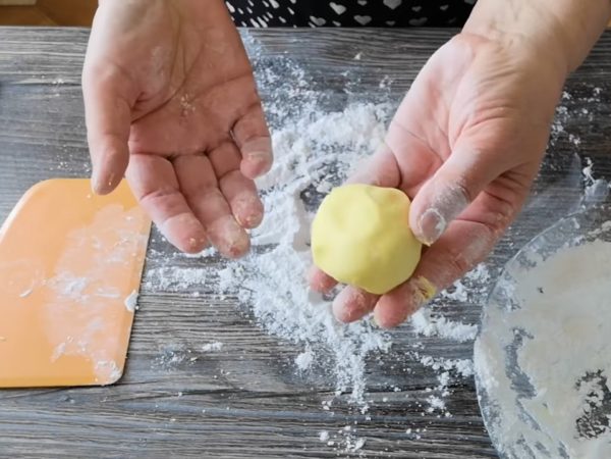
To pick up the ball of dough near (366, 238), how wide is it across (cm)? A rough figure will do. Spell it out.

Six centimetres.

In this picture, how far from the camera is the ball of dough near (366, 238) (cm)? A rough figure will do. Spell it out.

Fifty-eight centimetres.

